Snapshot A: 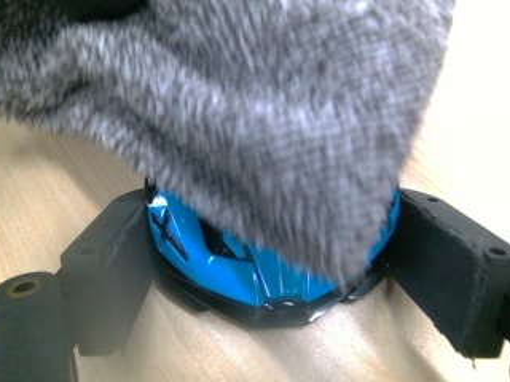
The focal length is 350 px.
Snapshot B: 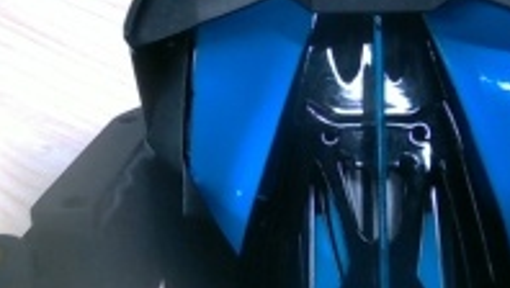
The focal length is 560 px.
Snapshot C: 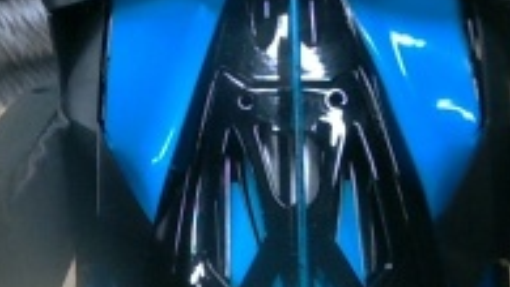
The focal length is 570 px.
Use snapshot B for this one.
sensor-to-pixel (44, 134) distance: 20.4 cm
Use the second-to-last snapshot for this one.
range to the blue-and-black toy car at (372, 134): 7.8 cm
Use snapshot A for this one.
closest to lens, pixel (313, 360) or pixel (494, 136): pixel (313, 360)
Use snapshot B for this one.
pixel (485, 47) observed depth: 7.4 cm
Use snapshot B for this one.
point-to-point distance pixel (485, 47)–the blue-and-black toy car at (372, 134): 2.0 cm
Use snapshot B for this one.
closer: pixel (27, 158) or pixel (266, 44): pixel (266, 44)
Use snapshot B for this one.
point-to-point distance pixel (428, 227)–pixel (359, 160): 1.3 cm
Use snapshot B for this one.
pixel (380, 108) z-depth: 7.8 cm
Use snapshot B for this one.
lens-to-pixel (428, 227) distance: 7.7 cm
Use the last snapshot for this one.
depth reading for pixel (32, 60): 13.7 cm
